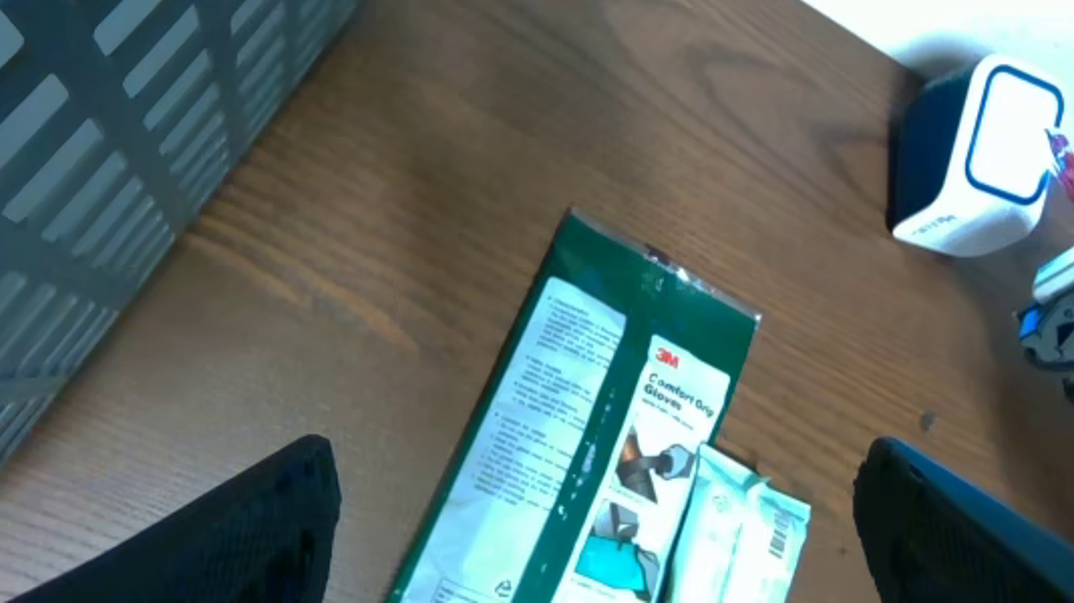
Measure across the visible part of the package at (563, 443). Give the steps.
Physical size ≈ 13.0 cm
Edges: (478, 404), (686, 500)
Size in pixels = √((686 - 478)² + (500 - 404)²) = 229 px
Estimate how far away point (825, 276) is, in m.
0.451
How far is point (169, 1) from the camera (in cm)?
14.4
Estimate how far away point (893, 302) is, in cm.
46.8
